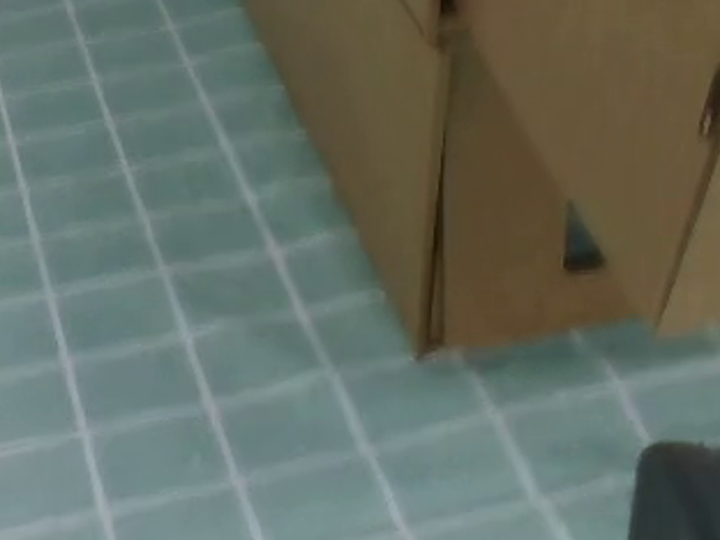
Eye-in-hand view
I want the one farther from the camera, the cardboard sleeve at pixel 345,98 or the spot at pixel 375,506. the cardboard sleeve at pixel 345,98
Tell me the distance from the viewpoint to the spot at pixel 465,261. 20.6 in
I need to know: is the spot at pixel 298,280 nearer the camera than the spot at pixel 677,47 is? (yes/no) no
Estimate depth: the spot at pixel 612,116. 14.8 in
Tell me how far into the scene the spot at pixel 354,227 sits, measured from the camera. 24.5 in
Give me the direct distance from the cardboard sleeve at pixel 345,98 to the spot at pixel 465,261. 4.1 in
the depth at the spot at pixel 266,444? 20.7 in
